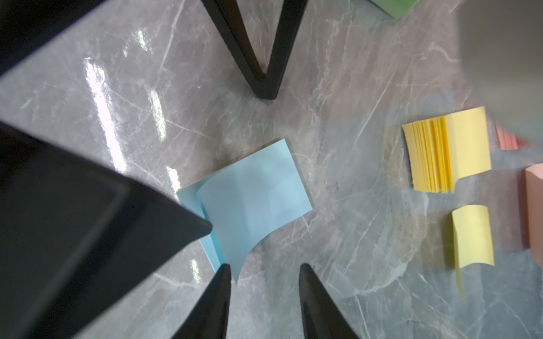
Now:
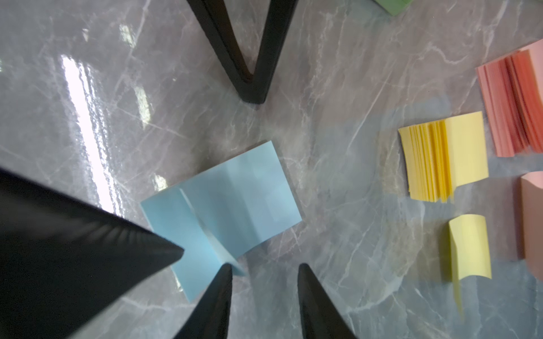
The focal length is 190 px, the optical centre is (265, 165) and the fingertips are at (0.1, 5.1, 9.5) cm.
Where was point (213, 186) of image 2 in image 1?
[232, 180]
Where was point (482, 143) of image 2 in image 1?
[485, 137]
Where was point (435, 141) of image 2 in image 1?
[436, 137]
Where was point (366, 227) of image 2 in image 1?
[372, 217]
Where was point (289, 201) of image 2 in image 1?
[299, 193]
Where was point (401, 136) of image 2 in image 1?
[404, 132]
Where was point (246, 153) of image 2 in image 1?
[262, 150]
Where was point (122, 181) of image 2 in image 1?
[157, 175]
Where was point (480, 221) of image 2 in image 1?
[483, 211]
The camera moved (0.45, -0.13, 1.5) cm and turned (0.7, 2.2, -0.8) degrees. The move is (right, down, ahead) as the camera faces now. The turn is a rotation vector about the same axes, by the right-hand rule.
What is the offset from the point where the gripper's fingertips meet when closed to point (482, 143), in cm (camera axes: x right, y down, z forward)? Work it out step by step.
Match in image 1: (485, 137)
Lens distortion: small, but non-square pixels can throw off triangulation
Depth ≈ 15.6 cm
Right of the camera = (x - centre x) · depth / focal length = (482 - 265) · 15.6 / 190 = 17.8 cm
Down from the camera = (y - centre y) · depth / focal length = (143 - 165) · 15.6 / 190 = -1.8 cm
From the fingertips = (right, down, depth) - fingertips = (17.8, -1.8, 15.6) - (0.1, 5.1, 9.5) = (17.7, -6.9, 6.1) cm
Would closing now pinch that exact spot? no
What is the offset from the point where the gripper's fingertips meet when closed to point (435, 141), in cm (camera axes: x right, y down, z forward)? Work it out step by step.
Match in image 1: (436, 137)
Lens distortion: small
With the camera's turn undone = (436, 137) rotated by (-0.7, -2.2, 0.8) degrees = (423, 143)
Disparity in x = 423 - 435 = -12 px
Pixels from centre = 423 - 265 = 158 px
Depth = (focal length · move right - pixels from centre · move ahead) / disparity = (190 · 0.45 - 158 · 1.5) / (-12) = (85.5 - 237) / (-12) = -151.5 / (-12) = 12.6 cm
Right of the camera = (x - centre x) · depth / focal length = (435 - 265) · 12.6 / 190 = 11.3 cm
Down from the camera = (y - centre y) · depth / focal length = (141 - 165) · 12.6 / 190 = -1.6 cm
From the fingertips = (right, down, depth) - fingertips = (11.3, -1.6, 12.6) - (0.1, 5.1, 9.5) = (11.2, -6.7, 3.1) cm
Would closing now pinch that exact spot? no
